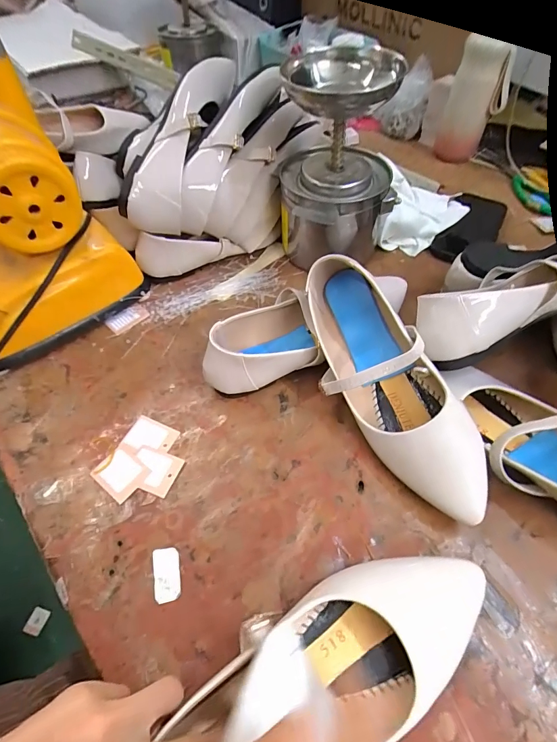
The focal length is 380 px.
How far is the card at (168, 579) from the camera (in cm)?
30.9
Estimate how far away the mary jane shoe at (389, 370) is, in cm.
35.4
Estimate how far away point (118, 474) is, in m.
0.36
